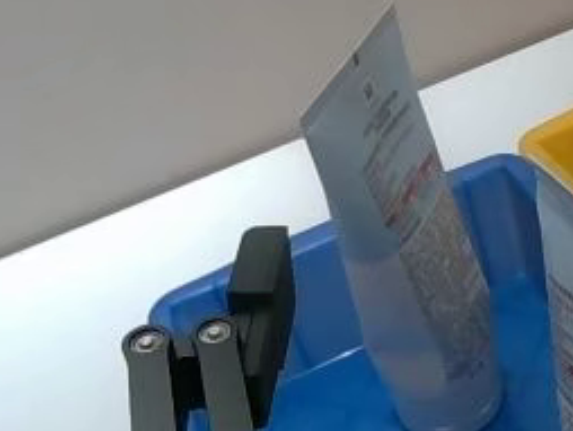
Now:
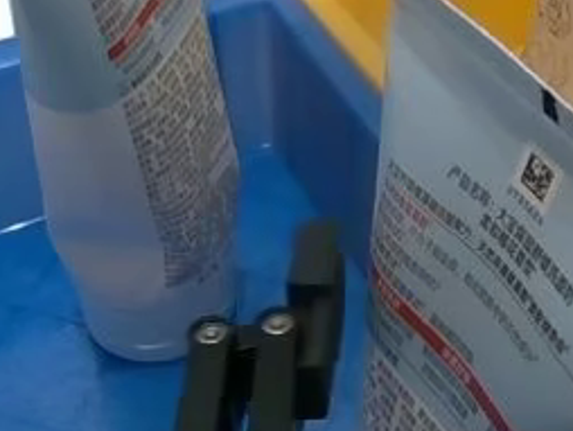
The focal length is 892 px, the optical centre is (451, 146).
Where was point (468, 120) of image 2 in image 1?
[572, 238]
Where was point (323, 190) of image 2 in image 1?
hidden
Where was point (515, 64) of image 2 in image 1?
out of view
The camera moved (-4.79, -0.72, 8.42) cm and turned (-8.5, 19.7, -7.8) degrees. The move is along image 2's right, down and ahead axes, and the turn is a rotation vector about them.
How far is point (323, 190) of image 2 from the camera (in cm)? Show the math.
Match in image 1: hidden, so can't triangulate
Depth by eye: about 29.4 cm
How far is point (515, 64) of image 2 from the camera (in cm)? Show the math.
Match in image 1: out of view, so can't triangulate
Depth by eye: about 13.2 cm
